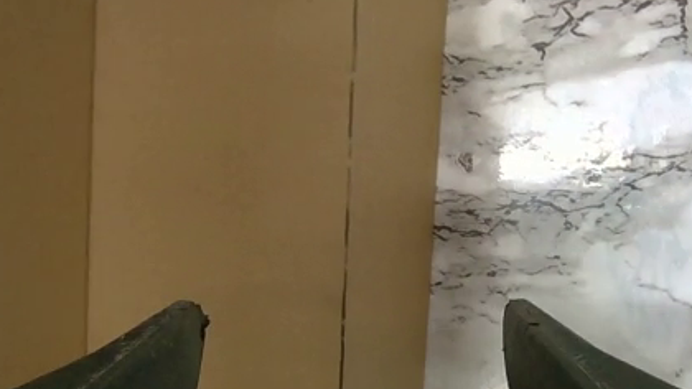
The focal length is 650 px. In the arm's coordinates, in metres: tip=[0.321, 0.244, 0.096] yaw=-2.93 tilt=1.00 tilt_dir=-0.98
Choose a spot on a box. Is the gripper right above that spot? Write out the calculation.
Box: pixel (144, 68)
Going straight down, the gripper lands at: (475, 296)
Gap right in the picture: about -0.151 m
Gap up in the picture: about 0.097 m
Picture right, in the arm's axes = (cos(yaw), sin(yaw)) = (cos(-2.93), sin(-2.93)) = (-0.978, -0.210)
Picture up, in the arm's axes = (-sin(yaw), cos(yaw)) = (0.210, -0.978)
Move = gap right * picture right + gap up * picture up = -0.151 * (-0.978, -0.210) + 0.097 * (0.210, -0.978) = (0.168, -0.063) m
Goal = tip + move = (0.321, 0.244) + (0.168, -0.063) = (0.489, 0.181) m
Distance to move = sqrt(0.168^2 + (-0.063)^2) = 0.179 m
Lined up (within 0.02 m)? 0.179 >= 0.02, so no
